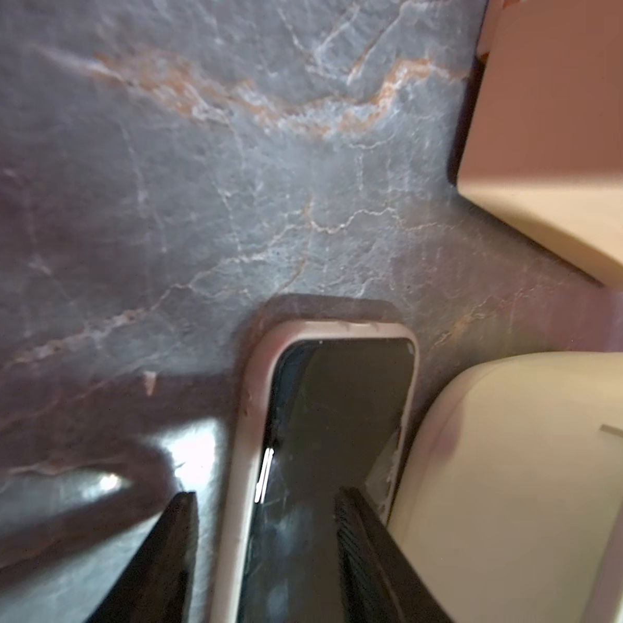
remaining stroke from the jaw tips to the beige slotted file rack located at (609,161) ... 1.9 in
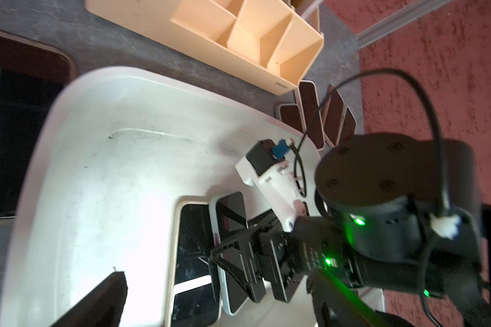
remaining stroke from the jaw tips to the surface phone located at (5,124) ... 4.0 in
